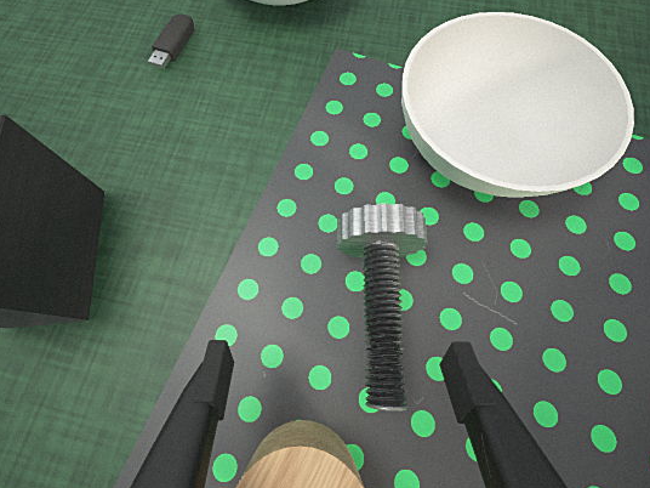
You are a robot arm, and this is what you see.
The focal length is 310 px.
At what distance from the camera does the surface at <169, 393> appear?
Answer: 6.5 inches.
Less than 9 inches between the lens and the bolt @ <382, 288>? Answer yes or no.
Answer: Yes.
Measure the straight-line distance from the bolt @ <382, 288> to the box @ <1, 227>.
Answer: 6.9 inches.
So how far away from us is the USB stick @ <171, 40> in this picture?
Answer: 9.3 inches.
How far off is the bowl @ <514, 105> from the USB stick @ <171, 40>?
Answer: 10.2 inches.
am i right that the box @ <1, 227> is further from camera than the surface at <215, 40>
Answer yes or no.
Answer: No.
Please determine how far apart the surface at <215, 40> and the surface at <169, 393> are.
Answer: 10.3 inches.
Does the camera see the surface at <5, 301> at a greater distance than the surface at <523, 141>? Answer yes or no.
Answer: No.
